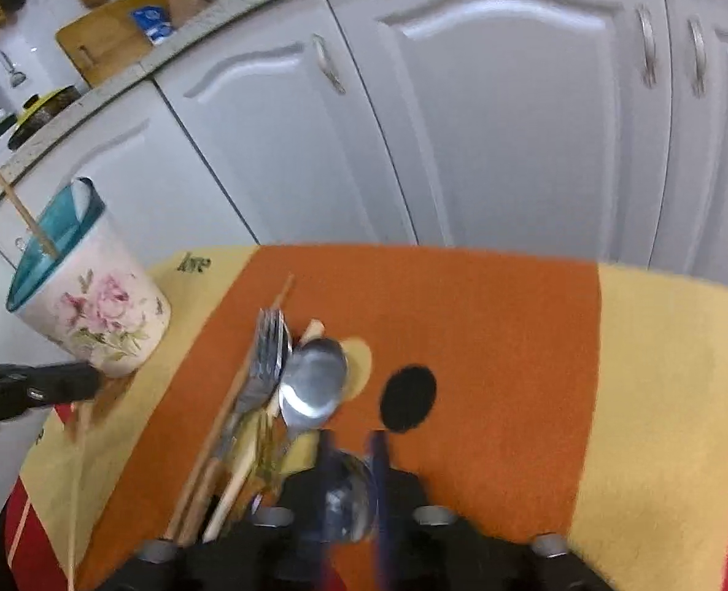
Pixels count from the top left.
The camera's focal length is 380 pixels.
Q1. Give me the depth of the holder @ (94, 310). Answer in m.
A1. About 0.224 metres.

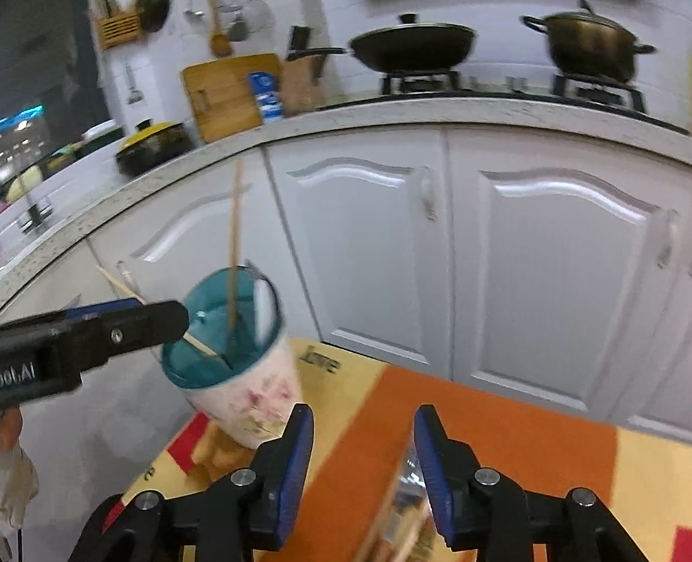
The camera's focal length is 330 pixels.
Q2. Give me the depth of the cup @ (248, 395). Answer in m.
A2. About 0.239 metres.

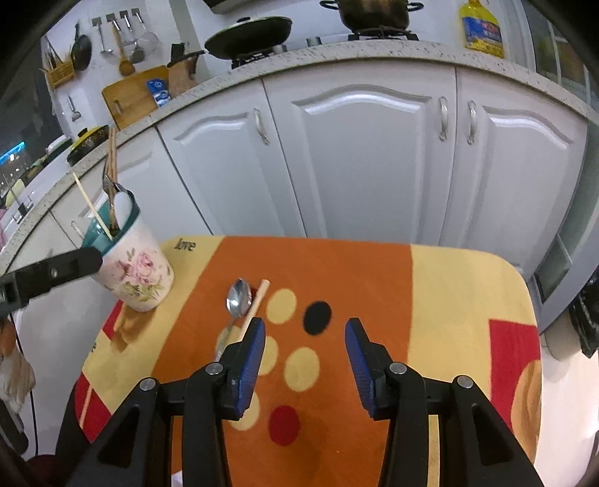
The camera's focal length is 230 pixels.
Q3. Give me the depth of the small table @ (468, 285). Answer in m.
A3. About 0.195 metres.

